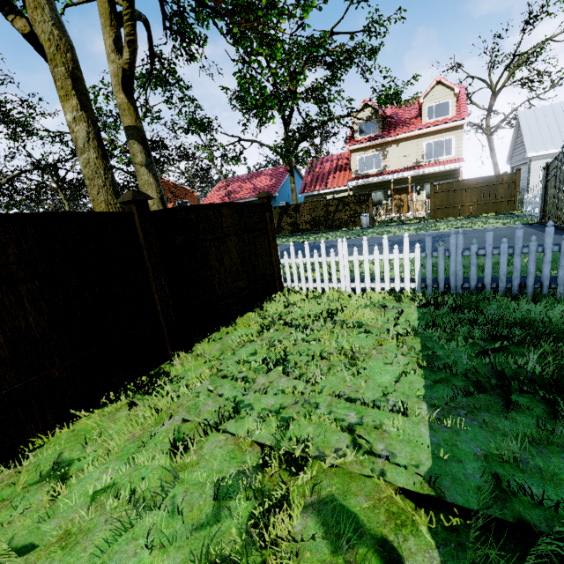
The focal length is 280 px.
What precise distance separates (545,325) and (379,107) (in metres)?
23.2

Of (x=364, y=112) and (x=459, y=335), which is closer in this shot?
(x=459, y=335)

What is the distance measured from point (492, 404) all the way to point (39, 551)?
3.29 meters

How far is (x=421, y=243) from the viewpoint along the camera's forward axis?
11.7 metres

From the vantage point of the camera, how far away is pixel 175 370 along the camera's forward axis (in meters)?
3.61

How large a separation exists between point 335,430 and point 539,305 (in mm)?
3982

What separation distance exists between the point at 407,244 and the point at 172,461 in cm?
486

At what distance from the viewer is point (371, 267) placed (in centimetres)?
823

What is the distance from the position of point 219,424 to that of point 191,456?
373 millimetres

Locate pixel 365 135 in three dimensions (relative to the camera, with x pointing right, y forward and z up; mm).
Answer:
(6765, 22906, 11918)

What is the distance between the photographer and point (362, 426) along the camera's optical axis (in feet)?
7.55

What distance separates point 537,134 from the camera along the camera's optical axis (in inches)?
755

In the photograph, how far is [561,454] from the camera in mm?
1847

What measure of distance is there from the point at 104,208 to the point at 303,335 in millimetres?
4103

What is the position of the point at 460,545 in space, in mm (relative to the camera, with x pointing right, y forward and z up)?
(921, 1456, -1358)

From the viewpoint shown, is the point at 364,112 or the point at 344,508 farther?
the point at 364,112

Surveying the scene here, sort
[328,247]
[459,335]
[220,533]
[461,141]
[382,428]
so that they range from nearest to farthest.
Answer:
[220,533]
[382,428]
[459,335]
[328,247]
[461,141]

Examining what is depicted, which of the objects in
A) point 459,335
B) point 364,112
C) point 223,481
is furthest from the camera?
point 364,112

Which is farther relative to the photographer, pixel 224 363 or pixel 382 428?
pixel 224 363

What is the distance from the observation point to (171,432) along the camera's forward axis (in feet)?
8.30

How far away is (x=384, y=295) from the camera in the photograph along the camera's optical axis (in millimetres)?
5473

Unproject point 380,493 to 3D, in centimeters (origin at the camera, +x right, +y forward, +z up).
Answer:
(63, 181, -136)

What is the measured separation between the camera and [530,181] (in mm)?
19375
